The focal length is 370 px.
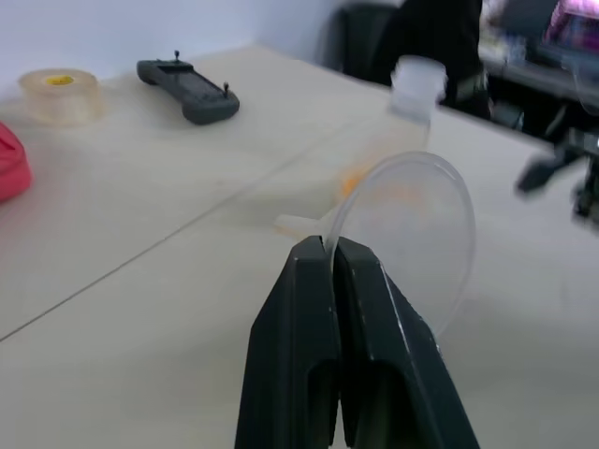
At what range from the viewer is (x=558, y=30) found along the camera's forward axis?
1015 mm

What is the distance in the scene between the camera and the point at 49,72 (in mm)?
520

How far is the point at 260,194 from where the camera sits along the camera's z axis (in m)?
0.416

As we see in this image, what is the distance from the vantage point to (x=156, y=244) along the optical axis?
341mm

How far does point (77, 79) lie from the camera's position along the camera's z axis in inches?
20.33

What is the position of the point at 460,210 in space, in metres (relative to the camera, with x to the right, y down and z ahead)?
(0.060, -0.006, 0.135)

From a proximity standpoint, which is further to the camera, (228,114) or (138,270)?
(228,114)

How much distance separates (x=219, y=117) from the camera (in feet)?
1.755

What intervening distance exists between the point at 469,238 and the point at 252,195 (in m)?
0.299

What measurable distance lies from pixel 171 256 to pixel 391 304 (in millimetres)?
296

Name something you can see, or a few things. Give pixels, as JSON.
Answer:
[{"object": "small clear funnel", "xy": [412, 224]}]

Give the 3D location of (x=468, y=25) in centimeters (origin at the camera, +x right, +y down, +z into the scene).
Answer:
(43.6, -51.6, 93.6)

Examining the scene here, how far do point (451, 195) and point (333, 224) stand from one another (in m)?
0.058

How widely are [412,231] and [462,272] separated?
3.1cm

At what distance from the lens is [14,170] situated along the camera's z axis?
0.350 metres

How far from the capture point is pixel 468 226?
13.8 cm

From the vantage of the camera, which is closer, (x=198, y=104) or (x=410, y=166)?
(x=410, y=166)
